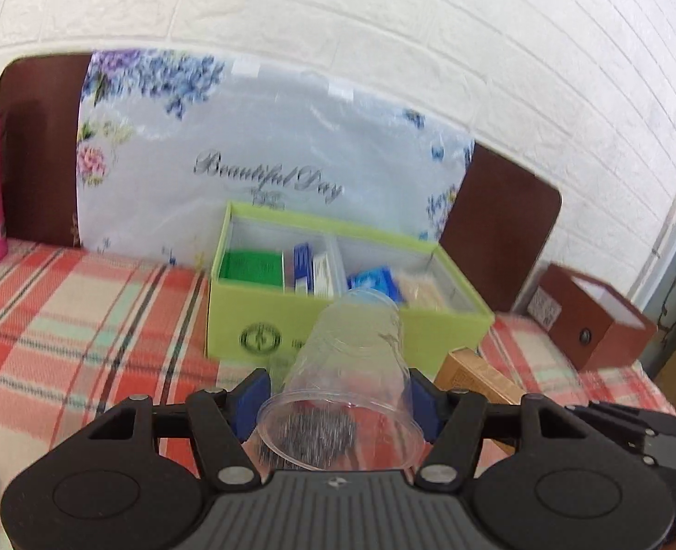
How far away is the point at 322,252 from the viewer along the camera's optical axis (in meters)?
0.42

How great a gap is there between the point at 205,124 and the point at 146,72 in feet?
0.32

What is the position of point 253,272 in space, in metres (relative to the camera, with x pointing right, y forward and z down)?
(-0.079, 0.319, -0.003)

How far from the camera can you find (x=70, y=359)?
225 mm

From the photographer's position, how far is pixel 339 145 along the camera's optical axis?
0.37 m

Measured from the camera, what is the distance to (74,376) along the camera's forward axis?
0.21 meters

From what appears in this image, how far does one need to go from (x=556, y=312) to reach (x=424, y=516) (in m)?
0.59

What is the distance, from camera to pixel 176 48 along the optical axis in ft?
0.96

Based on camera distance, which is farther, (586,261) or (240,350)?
(586,261)

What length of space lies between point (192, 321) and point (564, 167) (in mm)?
587

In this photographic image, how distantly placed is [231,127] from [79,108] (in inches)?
7.63

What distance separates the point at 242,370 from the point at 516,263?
45.3 cm

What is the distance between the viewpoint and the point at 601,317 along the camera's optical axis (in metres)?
0.42

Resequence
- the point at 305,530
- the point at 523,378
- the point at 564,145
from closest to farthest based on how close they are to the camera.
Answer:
the point at 305,530 → the point at 523,378 → the point at 564,145

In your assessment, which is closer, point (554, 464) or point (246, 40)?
point (554, 464)

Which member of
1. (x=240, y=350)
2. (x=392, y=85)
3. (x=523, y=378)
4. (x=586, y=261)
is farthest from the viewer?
(x=586, y=261)

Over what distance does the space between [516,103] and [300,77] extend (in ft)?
0.99

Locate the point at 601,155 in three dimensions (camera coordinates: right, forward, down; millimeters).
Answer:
(478, 461, -224)

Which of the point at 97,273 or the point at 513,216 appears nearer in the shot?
the point at 97,273

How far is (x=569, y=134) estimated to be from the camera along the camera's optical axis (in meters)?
0.43

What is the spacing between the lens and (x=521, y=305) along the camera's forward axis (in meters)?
0.58

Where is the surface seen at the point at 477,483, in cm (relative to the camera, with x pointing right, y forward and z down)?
(2.7, 5.3, 3.9)

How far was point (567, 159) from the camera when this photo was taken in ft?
1.49
